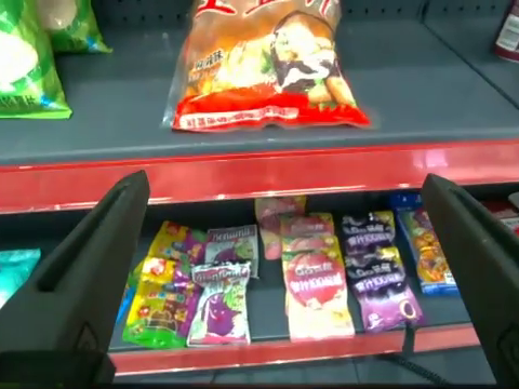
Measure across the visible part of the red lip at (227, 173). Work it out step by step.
Actual span ~ 3.7 cm
Opposite edges: (227, 154), (229, 197)
Apparent span = sqrt((229 - 227)**2 + (197 - 154)**2) = 43 px
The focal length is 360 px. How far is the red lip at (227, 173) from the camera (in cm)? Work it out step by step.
Distance from the camera = focal length * actual span / apparent span = 360 * 3.7 / 43 = 31.0 cm
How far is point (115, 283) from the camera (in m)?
0.098
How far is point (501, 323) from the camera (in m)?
0.087
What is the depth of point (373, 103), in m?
0.351
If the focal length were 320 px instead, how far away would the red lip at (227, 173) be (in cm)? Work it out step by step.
Distance from the camera = focal length * actual span / apparent span = 320 * 3.7 / 43 = 27.5 cm
